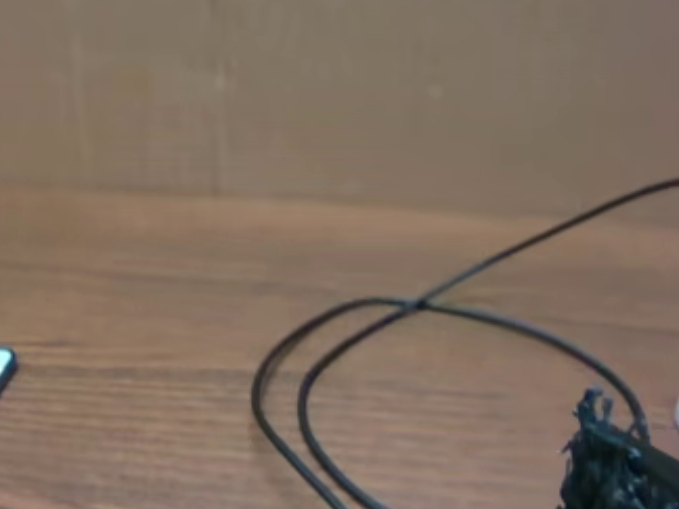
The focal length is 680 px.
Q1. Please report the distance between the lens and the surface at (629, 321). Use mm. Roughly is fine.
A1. 489 mm

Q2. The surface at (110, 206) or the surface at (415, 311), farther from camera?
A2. the surface at (110, 206)

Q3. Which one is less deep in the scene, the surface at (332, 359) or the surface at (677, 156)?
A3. the surface at (332, 359)

